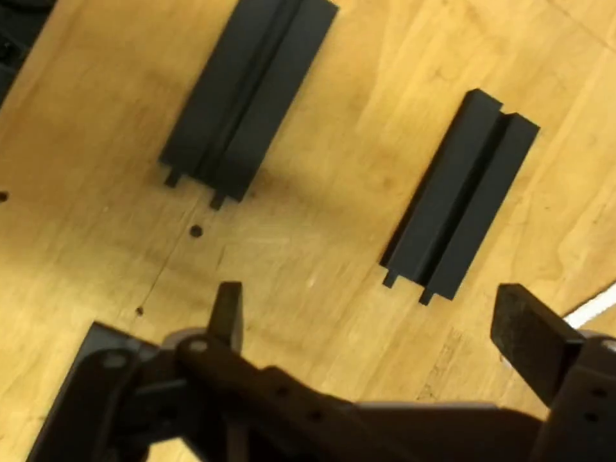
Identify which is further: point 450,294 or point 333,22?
point 450,294

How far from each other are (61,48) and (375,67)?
0.22 meters

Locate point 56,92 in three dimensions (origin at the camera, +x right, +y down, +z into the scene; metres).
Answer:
(-0.170, -0.094, 0.309)

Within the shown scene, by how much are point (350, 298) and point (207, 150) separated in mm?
159

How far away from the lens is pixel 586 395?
9.2 cm

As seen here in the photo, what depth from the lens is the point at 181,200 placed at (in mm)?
336

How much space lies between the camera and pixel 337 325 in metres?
0.38

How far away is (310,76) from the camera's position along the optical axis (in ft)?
1.14

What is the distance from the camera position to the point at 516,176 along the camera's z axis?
39.7 centimetres

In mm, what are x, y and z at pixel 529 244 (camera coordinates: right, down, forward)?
(185, 12, 407)

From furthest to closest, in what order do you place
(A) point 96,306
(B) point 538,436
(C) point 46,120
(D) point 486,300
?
(D) point 486,300 > (A) point 96,306 > (C) point 46,120 > (B) point 538,436

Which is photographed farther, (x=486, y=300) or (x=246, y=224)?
(x=486, y=300)

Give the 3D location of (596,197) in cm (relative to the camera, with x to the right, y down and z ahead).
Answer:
(24.5, -2.8, 41.6)

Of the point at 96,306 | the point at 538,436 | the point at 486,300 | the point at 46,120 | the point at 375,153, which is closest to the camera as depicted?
the point at 538,436

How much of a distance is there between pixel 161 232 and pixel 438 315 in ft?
0.76

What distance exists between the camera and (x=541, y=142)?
0.40 metres

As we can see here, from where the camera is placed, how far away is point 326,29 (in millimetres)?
334

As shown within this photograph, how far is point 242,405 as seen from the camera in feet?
0.30

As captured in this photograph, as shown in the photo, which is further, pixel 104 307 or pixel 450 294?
pixel 450 294

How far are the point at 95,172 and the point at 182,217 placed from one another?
0.07 meters

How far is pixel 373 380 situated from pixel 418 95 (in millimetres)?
229

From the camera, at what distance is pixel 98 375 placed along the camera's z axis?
96mm

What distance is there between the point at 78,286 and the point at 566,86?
1.350 feet
